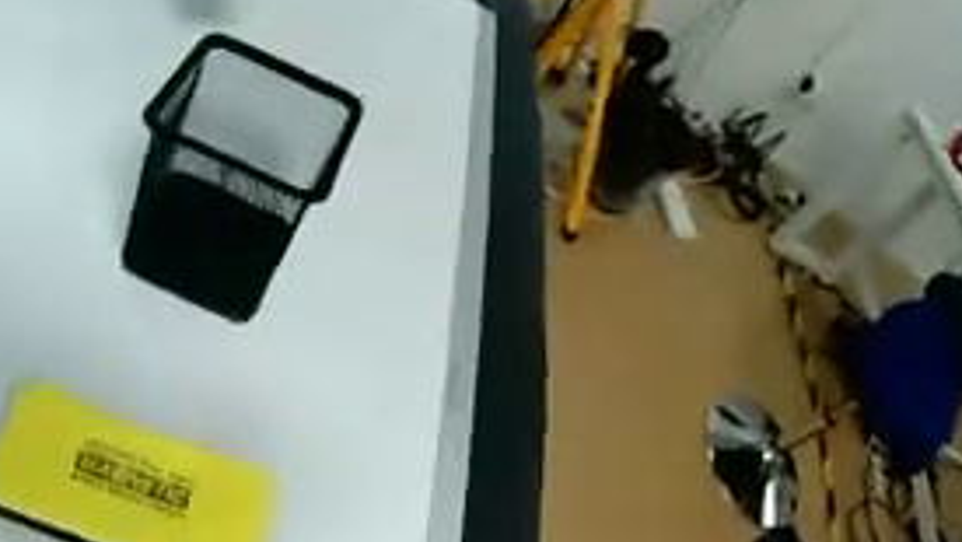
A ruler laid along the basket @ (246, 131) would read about 11.5 cm.
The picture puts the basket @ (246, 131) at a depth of 33.6 cm.
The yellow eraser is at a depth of 25.8 cm.
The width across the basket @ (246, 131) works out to 6.6 cm.
